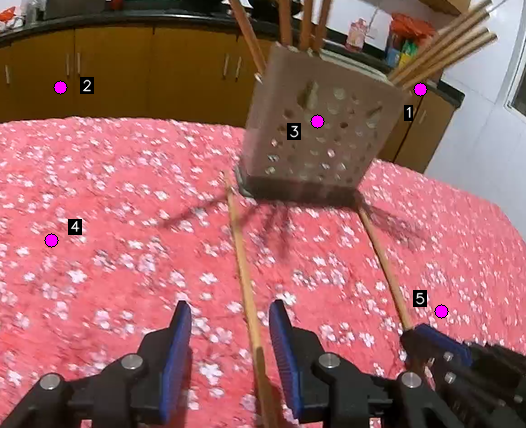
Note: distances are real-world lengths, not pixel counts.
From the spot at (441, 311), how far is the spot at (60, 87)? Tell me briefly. About 61.7 inches apart.
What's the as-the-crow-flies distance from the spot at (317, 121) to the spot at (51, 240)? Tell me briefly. Roughly 9.3 inches.
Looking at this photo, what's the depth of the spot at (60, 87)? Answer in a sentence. That's 39.4 inches.
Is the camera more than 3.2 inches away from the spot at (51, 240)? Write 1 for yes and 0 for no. 1
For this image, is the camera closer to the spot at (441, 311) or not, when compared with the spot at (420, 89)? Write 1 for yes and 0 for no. 1
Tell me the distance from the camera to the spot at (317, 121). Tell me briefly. 8.9 inches, roughly.
